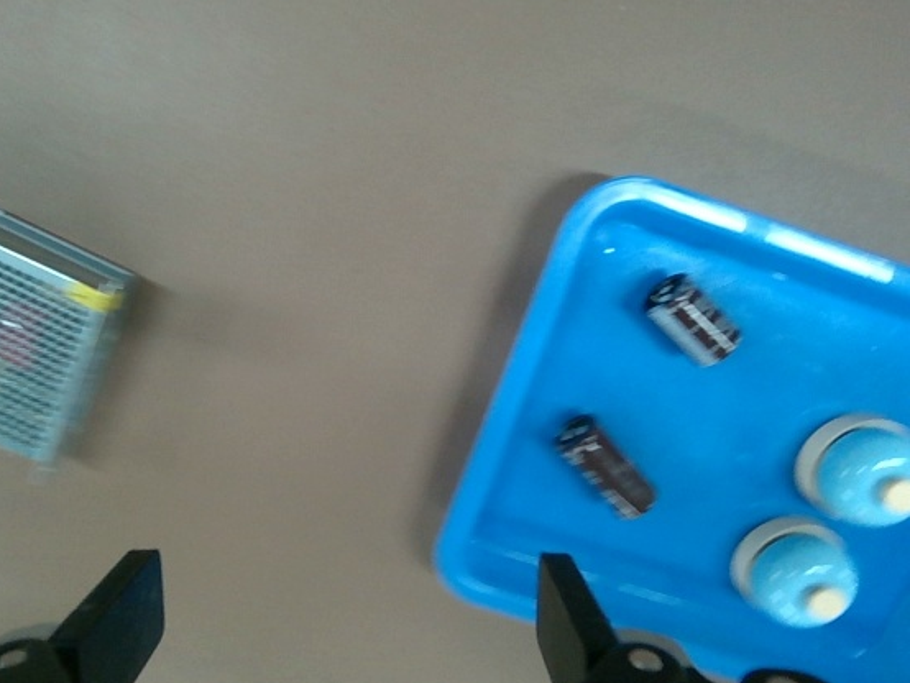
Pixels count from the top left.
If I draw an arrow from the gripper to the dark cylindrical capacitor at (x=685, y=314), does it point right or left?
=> right
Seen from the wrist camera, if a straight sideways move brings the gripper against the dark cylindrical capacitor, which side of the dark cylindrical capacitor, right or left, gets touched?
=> left
